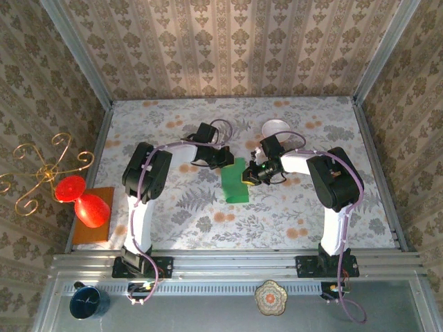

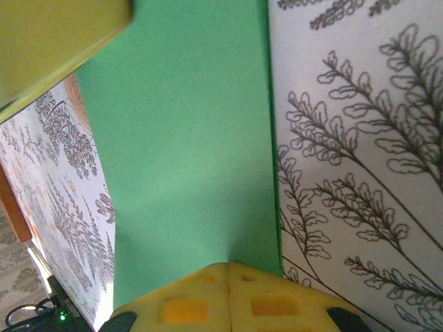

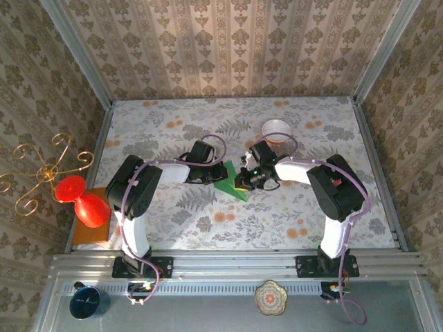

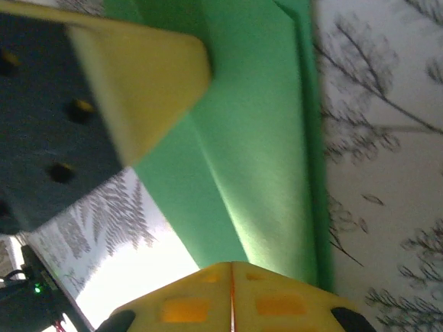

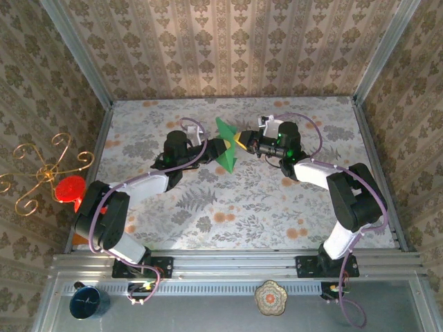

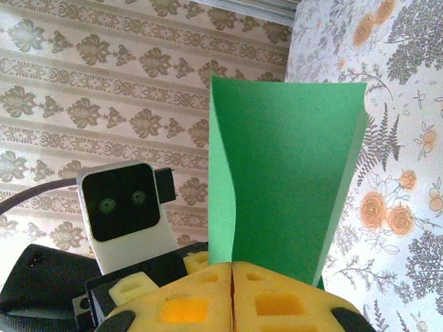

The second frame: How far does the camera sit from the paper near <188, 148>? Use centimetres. around 8 centimeters
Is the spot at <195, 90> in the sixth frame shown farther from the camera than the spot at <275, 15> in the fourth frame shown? yes
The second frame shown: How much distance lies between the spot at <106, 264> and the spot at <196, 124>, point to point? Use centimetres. around 17 centimeters
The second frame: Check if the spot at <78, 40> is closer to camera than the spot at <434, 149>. no
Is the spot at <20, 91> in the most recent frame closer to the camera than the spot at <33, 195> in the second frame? no
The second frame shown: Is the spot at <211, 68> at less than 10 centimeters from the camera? yes
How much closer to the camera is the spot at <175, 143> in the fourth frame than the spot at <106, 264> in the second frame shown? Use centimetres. 9 centimeters
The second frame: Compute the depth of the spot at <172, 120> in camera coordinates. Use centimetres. around 8 centimeters
